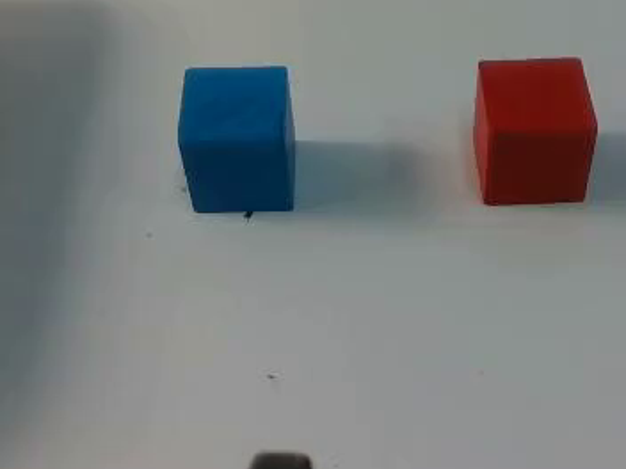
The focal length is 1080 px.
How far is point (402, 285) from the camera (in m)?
0.50
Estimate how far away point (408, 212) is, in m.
0.53
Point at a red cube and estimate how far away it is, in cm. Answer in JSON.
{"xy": [532, 130], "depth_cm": 49.2}
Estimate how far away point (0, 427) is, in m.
0.46
